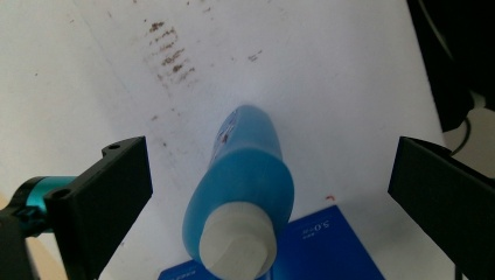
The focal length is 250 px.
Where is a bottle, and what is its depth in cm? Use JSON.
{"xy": [239, 207], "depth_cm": 11.1}
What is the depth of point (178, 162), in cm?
29.4
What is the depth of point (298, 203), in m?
0.310
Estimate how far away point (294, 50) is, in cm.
26.5
